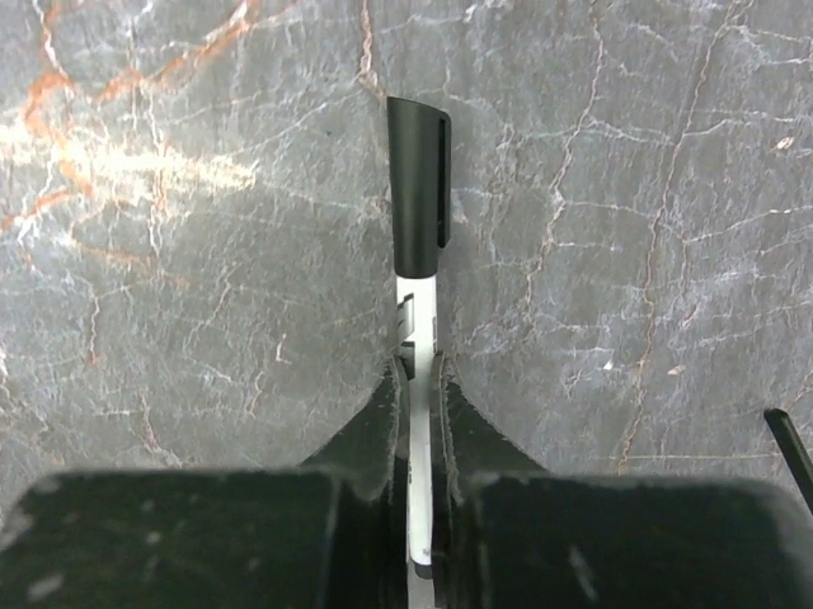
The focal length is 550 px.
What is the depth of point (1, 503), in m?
0.144
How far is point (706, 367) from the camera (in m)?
0.176
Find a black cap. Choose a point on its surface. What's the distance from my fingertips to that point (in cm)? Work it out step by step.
Where the fingertips would meet: at (422, 368), depth ≈ 15.0 cm
Black cap: at (417, 121), depth ≈ 12.4 cm
Forward = object depth − fingertip depth = 12.4 − 15.0 = -2.6 cm
Right of the fingertips ≈ -0.1 cm
Down from the fingertips ≈ -5.9 cm
Total distance = √(forward² + right² + down²) = √((-2.6)² + (-0.1)² + (-5.9)²) = 6.4 cm
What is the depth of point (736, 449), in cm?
19.2
